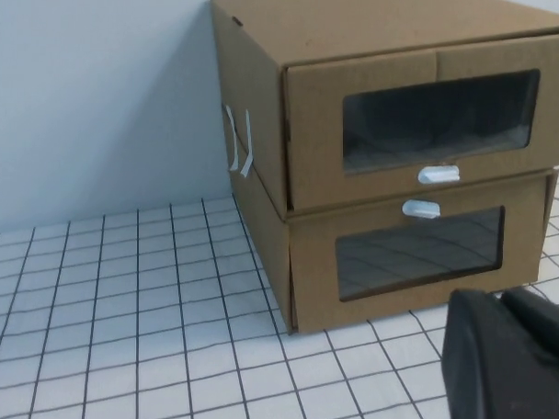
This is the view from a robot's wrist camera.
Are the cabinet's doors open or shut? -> Both shut
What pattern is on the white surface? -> It has a grid of dark lines forming rectangles.
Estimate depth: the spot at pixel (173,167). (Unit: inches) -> 31.3in
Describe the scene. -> A brown, cardboard-like cabinet with two dark-windowed doors and pale handles stands on a white surface marked with a grid. Behind it is a plain pale wall. Part of a dark gripper shows at the lower right.
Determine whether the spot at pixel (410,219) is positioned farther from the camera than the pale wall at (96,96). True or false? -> False
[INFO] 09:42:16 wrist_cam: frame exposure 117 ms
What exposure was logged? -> The logged frame exposure was 117 ms.
